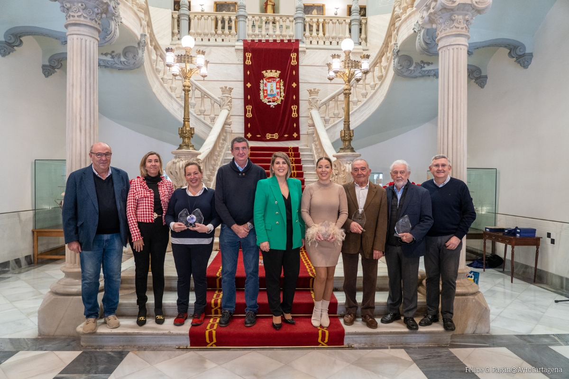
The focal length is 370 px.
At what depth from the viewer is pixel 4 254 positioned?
19.5 ft

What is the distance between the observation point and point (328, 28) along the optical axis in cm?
1076

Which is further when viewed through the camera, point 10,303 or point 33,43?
point 33,43

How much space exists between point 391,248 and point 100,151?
2707 millimetres

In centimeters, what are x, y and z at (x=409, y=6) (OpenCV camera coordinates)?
(191, -278, 564)

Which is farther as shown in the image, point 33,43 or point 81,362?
point 33,43

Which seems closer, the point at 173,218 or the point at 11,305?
the point at 173,218

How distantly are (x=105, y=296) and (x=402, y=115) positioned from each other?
6.88 meters

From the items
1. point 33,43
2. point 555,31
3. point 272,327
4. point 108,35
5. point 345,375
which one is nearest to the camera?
point 345,375

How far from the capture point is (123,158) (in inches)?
346

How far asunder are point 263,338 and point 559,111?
17.1 feet

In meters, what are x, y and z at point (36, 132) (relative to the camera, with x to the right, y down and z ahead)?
(-4.44, -1.01, 6.64)

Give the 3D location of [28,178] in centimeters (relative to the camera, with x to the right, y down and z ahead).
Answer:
(-447, -19, 647)

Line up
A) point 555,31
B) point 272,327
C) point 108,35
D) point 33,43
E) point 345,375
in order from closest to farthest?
1. point 345,375
2. point 272,327
3. point 108,35
4. point 555,31
5. point 33,43

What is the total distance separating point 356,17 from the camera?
1067 cm

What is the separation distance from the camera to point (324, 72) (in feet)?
33.9

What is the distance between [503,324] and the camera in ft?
12.9

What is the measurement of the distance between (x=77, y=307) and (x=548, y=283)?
618 cm

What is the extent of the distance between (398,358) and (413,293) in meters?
0.59

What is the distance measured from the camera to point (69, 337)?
3.52 meters

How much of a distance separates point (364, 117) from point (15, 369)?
6759 mm

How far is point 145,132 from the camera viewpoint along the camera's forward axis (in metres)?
8.78

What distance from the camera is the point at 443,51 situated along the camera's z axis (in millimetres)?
3938
